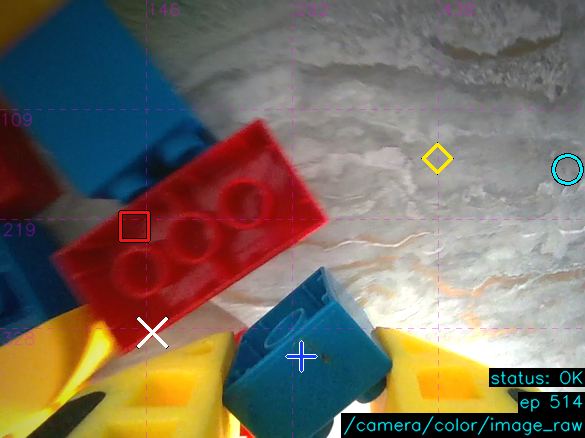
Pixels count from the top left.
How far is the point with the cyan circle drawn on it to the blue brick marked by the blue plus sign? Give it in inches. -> 4.0in
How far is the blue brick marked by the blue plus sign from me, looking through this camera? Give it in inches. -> 2.9in
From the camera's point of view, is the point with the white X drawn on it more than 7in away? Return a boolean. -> false
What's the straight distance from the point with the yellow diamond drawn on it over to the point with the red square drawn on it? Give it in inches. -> 3.6in
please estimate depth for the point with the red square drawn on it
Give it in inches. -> 3.8in
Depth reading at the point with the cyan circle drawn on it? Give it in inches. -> 4.4in
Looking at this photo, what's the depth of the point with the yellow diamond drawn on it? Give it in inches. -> 4.4in
